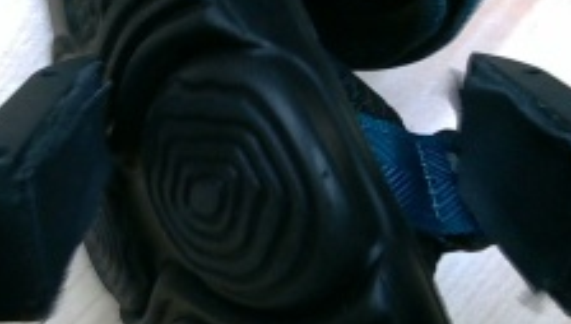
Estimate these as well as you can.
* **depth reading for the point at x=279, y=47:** 3.2 in
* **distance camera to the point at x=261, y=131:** 3.1 in
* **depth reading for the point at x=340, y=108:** 3.1 in
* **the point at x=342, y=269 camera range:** 3.1 in
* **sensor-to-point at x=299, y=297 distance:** 3.3 in
